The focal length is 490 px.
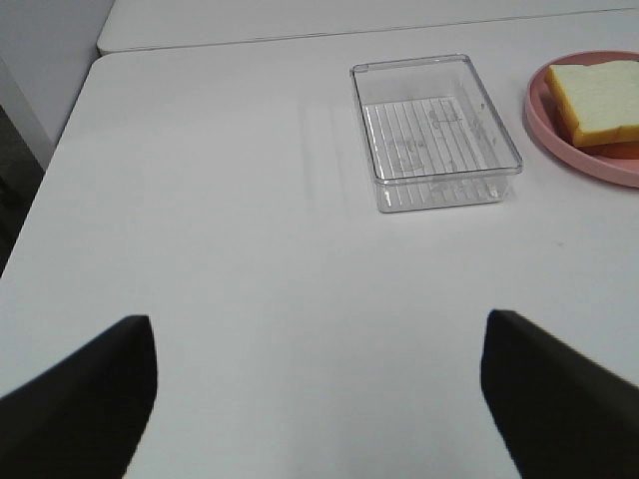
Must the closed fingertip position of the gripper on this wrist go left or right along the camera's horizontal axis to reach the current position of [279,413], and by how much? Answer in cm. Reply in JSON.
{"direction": "left", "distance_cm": 2.8}

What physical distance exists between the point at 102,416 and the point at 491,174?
1.345ft

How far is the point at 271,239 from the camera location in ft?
1.518

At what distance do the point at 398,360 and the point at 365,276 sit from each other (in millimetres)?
80

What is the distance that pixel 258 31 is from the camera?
2.350ft

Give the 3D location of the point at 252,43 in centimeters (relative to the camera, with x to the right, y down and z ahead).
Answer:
(-9.3, -24.6, 69.7)

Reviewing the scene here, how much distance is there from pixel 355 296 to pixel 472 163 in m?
0.205

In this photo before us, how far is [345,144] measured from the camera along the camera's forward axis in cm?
54.8

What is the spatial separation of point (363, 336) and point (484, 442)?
111 mm

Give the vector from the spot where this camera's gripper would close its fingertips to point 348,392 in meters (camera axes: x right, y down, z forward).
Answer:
(0.023, 0.097, 0.243)

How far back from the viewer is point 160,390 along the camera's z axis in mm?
372

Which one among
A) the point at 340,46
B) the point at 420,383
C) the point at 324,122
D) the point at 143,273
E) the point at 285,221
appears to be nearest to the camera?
the point at 420,383

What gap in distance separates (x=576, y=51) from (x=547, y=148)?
0.216m

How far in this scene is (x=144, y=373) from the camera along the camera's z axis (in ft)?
0.369

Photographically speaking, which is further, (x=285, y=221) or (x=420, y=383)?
(x=285, y=221)

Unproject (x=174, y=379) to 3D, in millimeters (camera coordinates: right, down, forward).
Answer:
(-109, 123, 377)

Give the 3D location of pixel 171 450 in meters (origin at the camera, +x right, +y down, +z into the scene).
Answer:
(-0.101, 0.161, 0.344)

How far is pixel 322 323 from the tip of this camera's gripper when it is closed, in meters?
0.286

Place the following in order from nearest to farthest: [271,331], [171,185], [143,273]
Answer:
[271,331] < [143,273] < [171,185]

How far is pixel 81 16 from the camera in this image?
670 mm

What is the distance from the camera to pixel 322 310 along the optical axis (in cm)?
41.0

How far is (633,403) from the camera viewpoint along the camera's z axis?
78mm

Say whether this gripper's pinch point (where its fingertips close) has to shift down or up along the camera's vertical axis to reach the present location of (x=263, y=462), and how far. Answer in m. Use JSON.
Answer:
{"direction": "down", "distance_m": 0.134}

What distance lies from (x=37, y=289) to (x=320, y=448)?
28.5cm

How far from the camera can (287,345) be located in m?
0.391

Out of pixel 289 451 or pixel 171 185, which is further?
pixel 171 185

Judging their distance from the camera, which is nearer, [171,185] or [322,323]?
[322,323]
